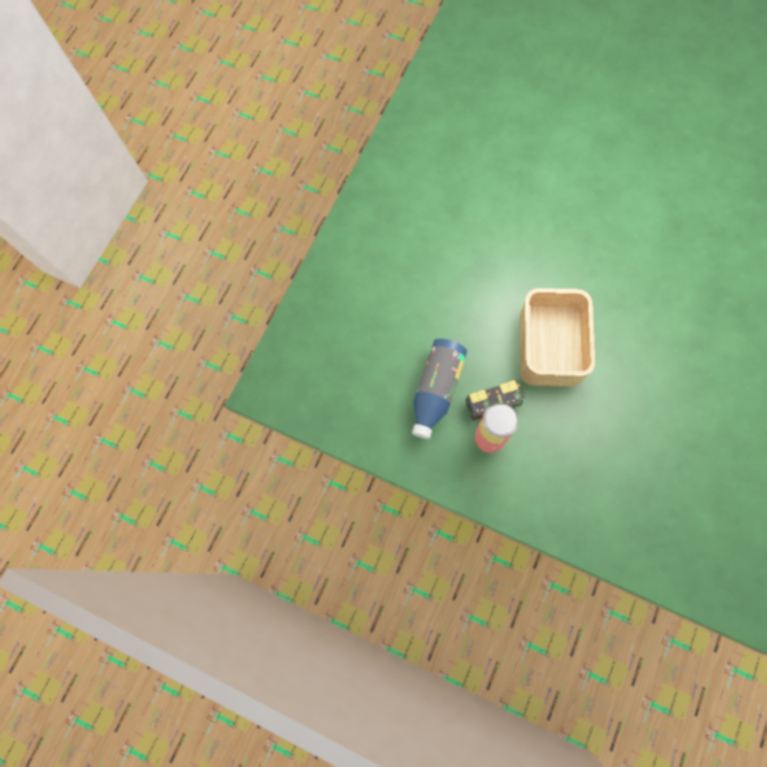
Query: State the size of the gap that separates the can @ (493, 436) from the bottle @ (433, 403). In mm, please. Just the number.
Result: 56
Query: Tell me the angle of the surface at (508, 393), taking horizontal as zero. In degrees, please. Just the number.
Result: 0
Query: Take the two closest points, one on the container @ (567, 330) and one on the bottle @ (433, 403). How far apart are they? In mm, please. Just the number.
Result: 95
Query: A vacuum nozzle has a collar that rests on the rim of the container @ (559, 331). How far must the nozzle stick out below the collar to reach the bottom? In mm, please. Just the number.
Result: 62
